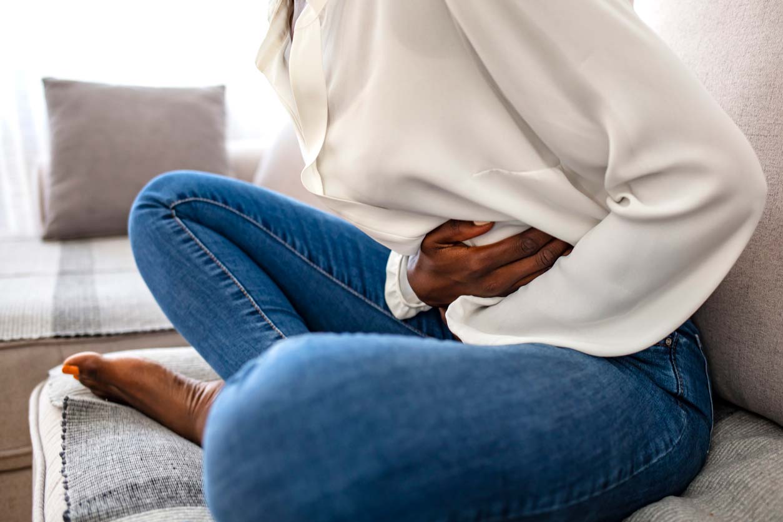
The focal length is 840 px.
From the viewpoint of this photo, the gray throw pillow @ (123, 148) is 74.8 inches away.
